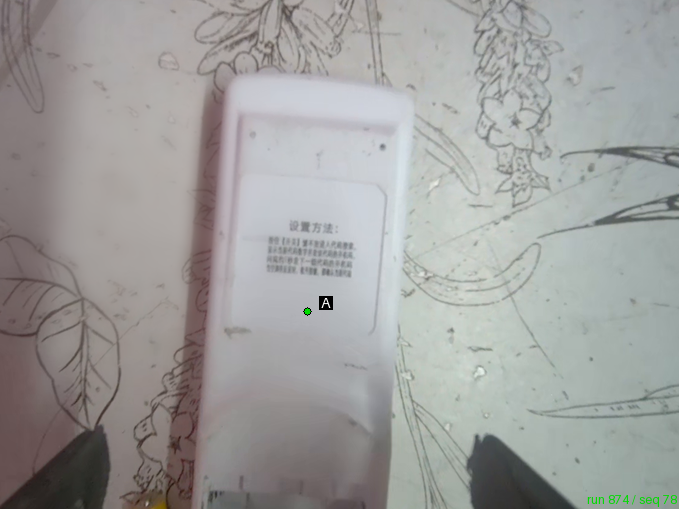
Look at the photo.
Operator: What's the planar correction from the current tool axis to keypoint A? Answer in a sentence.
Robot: The offset is 7 millimeters right and 15 millimeters up.
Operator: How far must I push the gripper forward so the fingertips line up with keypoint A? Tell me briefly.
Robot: 33 millimeters.
